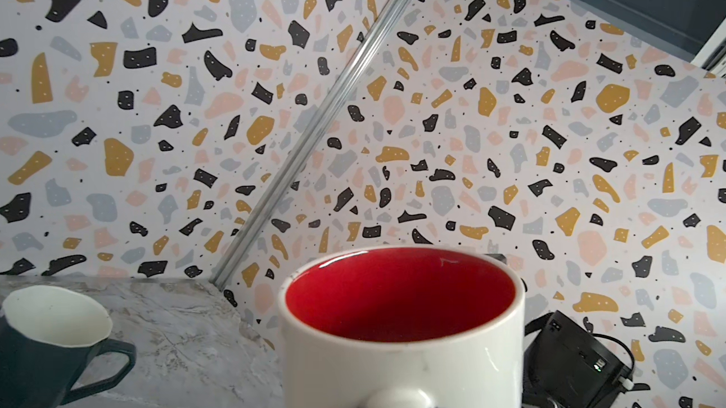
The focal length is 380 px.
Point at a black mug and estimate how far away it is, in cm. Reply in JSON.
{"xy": [50, 326], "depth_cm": 37.7}
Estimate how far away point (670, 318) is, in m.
0.685
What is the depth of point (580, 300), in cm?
72.7
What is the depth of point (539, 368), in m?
0.290
